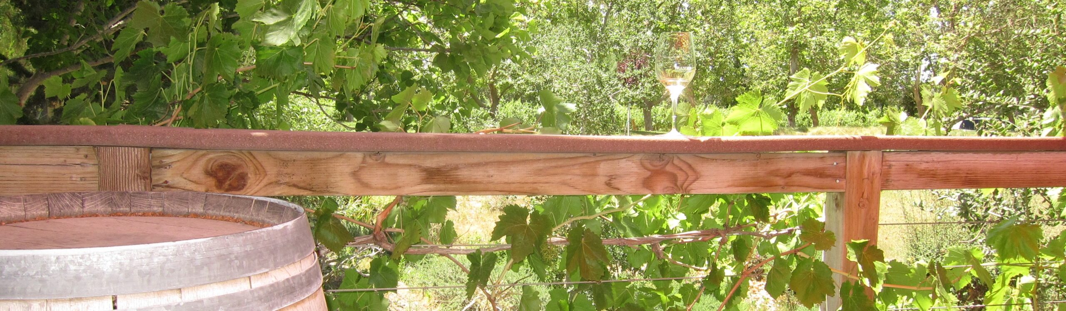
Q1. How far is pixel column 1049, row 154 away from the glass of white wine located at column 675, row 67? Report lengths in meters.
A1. approx. 0.68 meters

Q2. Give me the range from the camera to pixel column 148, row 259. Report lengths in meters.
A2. approx. 0.79 meters

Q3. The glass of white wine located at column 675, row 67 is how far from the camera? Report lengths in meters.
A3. approx. 1.79 meters

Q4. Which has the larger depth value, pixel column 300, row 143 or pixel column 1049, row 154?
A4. pixel column 1049, row 154

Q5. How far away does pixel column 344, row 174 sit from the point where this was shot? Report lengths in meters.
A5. approx. 1.24 meters

